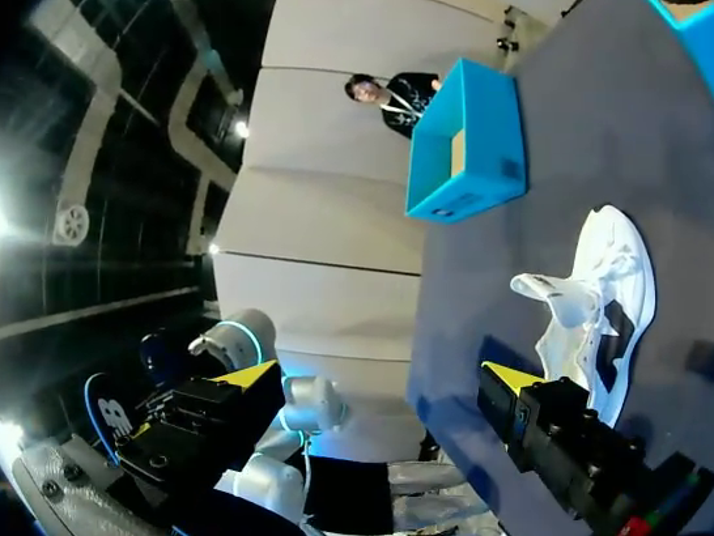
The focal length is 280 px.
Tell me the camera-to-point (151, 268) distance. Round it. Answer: 3.7 m
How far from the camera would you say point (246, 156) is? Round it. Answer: 1.9 m
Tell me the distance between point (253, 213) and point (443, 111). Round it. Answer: 1.5 m
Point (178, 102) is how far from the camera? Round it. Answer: 3.1 m
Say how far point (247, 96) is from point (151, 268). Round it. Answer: 3.4 m
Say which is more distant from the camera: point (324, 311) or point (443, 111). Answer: point (324, 311)
